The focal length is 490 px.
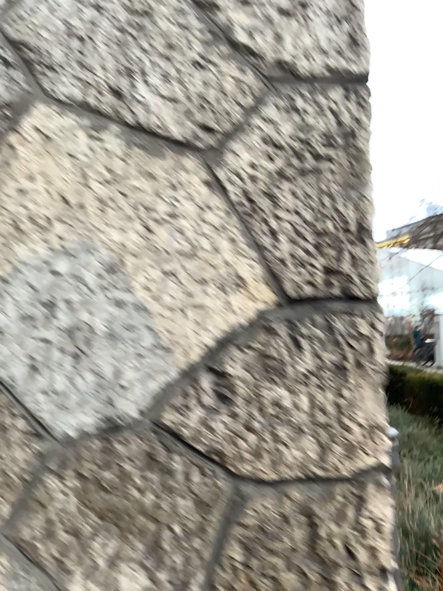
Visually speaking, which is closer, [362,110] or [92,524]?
[92,524]

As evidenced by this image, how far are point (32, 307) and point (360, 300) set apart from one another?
1.97 feet

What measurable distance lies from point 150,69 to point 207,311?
0.47 meters

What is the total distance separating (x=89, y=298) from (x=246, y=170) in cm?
37

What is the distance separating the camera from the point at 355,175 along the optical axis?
0.94 m

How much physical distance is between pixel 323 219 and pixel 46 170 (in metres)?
0.52

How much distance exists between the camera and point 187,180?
918 mm

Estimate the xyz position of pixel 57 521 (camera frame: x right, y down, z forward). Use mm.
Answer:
(-282, 402, 853)

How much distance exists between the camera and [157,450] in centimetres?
87

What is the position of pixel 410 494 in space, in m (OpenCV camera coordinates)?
(1.05, 1.14, 2.73)

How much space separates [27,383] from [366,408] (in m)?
0.61

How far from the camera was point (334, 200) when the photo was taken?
3.04 ft

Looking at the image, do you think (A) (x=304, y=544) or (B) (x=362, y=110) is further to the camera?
(B) (x=362, y=110)

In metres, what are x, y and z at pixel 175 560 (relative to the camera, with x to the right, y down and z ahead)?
(-0.08, 0.47, 0.86)

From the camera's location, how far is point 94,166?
0.92 metres

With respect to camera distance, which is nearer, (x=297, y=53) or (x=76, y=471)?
(x=76, y=471)

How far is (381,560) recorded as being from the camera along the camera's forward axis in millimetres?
866

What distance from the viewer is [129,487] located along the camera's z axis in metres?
0.86

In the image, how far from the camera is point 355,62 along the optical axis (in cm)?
95

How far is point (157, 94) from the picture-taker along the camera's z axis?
933 millimetres

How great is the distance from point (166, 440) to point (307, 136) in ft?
2.03
